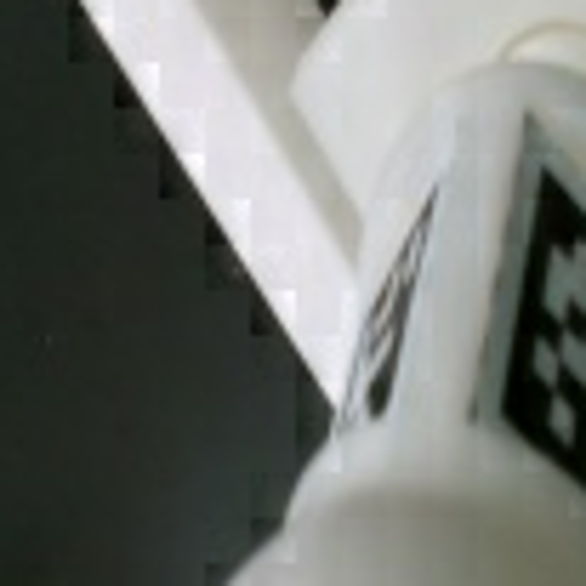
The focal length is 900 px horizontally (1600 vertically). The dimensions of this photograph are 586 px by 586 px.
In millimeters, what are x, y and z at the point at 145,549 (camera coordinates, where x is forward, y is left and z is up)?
(296, 48, -47)

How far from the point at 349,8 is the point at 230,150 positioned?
42 millimetres

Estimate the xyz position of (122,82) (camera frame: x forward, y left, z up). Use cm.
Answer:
(22.9, 4.2, 2.9)

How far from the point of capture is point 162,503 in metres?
0.285

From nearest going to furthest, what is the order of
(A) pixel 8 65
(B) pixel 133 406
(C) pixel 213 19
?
(C) pixel 213 19 → (A) pixel 8 65 → (B) pixel 133 406

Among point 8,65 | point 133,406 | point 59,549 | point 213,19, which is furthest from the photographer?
point 59,549

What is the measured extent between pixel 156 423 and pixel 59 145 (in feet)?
0.184

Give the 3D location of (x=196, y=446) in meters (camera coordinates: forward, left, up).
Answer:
(0.270, 0.029, -0.026)

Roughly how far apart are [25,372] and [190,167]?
12.6 centimetres

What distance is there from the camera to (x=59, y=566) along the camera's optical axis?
1.027 ft

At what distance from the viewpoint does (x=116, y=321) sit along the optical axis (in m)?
0.261

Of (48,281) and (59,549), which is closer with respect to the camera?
(48,281)

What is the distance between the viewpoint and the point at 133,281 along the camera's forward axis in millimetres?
253

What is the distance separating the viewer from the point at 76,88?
234 mm

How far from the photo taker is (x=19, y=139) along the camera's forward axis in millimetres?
247

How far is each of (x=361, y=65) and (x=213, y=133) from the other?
42 millimetres

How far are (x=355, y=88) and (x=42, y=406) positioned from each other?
17.5cm

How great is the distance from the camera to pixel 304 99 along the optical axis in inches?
5.57

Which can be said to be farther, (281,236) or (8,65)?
(8,65)

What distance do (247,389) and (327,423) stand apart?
0.023m

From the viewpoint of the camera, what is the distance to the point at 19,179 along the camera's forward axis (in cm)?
25.3

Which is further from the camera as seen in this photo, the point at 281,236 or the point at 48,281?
the point at 48,281

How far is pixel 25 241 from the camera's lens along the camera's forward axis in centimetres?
26.1
